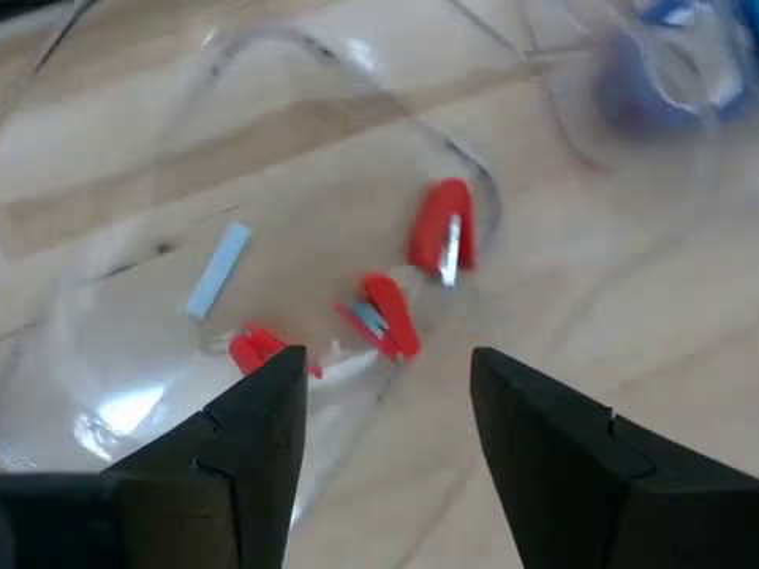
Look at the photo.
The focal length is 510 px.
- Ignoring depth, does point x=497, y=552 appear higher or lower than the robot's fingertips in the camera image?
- Lower
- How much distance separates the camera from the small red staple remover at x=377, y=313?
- 233 millimetres
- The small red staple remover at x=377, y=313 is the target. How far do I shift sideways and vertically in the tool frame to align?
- Right: 4 millimetres; down: 35 millimetres
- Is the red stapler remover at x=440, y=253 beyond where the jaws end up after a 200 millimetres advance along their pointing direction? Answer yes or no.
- No
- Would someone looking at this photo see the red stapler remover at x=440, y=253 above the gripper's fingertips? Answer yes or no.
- Yes
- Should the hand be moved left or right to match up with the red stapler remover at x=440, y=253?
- Right
